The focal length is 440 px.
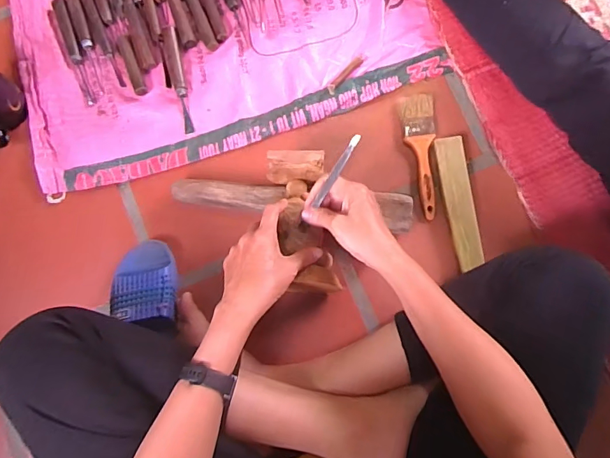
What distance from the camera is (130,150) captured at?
0.64m

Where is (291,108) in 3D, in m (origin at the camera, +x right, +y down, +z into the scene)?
(-0.019, -0.174, 0.635)

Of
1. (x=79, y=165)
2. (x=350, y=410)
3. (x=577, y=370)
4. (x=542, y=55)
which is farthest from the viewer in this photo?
(x=79, y=165)

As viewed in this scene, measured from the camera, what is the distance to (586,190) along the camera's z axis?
616 millimetres

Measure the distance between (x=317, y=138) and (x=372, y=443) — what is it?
1.354 ft

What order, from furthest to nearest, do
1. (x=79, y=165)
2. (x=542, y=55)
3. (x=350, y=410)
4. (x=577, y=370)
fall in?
(x=79, y=165), (x=542, y=55), (x=350, y=410), (x=577, y=370)

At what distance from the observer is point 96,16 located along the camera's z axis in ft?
2.23

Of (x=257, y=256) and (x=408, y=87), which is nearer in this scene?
(x=257, y=256)

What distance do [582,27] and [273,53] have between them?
0.42 metres

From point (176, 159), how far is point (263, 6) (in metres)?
0.27

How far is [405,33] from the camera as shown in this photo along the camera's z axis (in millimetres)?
653

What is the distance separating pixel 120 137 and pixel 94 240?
156 millimetres

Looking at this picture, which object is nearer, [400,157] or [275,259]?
[275,259]

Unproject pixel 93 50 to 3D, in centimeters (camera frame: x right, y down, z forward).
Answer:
(-32.4, -27.3, 67.2)

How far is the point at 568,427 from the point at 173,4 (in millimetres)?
756

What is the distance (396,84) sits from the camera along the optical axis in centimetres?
64.2

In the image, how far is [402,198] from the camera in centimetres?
59.5

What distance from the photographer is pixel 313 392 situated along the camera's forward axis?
527mm

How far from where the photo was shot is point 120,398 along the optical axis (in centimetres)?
44.3

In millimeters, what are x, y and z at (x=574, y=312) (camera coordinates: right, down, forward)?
(281, 87, 458)

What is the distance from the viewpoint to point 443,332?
1.463 feet

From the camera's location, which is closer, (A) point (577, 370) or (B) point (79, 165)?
(A) point (577, 370)

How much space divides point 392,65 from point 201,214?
35.7cm
